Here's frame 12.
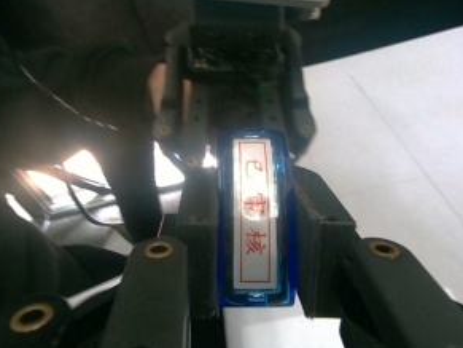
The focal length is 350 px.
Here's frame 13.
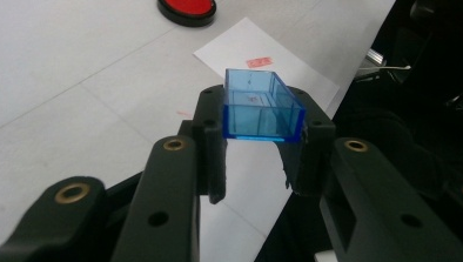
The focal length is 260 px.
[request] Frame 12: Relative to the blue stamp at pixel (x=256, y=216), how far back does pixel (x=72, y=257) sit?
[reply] 0.265 m
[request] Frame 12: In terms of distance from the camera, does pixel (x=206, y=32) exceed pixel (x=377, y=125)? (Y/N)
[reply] N
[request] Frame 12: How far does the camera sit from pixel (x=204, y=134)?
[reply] 0.172 m
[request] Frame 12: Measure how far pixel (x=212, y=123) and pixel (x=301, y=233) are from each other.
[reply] 0.113 m
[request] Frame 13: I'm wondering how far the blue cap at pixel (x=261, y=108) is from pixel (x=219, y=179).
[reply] 0.029 m
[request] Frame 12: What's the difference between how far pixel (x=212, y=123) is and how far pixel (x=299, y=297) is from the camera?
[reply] 0.100 m
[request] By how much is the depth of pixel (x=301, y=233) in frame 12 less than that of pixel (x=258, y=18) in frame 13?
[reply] 0.253 m
